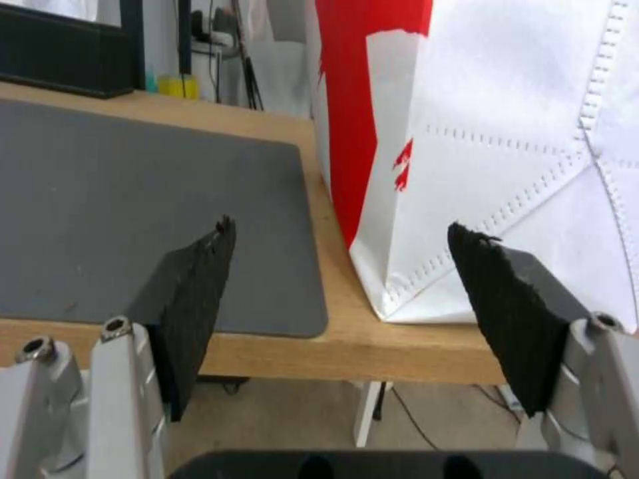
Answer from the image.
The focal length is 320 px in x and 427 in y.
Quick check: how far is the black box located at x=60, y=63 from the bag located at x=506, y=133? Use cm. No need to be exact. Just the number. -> 70
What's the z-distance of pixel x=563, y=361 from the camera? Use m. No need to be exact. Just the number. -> 0.09
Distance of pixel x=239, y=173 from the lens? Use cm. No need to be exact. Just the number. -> 39
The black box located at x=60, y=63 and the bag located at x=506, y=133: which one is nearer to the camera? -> bag
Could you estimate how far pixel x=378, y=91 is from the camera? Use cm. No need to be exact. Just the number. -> 19
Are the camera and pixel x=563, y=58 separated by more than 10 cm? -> Yes.
